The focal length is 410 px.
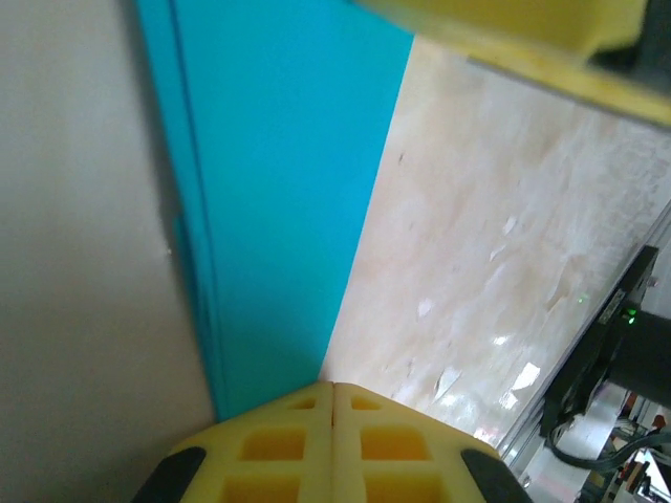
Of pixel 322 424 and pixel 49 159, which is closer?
pixel 49 159

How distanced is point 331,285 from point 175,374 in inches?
1.31

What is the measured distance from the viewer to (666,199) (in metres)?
0.351

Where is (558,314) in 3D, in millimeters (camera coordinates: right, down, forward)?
(123, 32, 219)

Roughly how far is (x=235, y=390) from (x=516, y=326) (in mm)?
140

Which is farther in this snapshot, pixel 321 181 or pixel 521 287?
pixel 521 287

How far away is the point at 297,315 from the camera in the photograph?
78 millimetres

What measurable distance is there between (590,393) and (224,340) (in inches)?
12.18

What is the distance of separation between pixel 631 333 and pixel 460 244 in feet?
0.870

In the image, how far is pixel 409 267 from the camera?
10.2 cm

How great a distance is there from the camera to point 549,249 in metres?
0.174

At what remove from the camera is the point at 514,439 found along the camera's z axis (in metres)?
0.244

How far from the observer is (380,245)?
9.1 centimetres

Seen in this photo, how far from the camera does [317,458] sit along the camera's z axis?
0.063 m

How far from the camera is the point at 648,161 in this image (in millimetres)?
255

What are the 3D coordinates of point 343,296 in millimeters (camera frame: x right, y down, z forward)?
(3, 9, 86)

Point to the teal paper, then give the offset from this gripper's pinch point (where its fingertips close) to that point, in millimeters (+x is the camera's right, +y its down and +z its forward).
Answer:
[283, 189], offset (-8, -45, -28)

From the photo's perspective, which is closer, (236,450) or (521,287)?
(236,450)
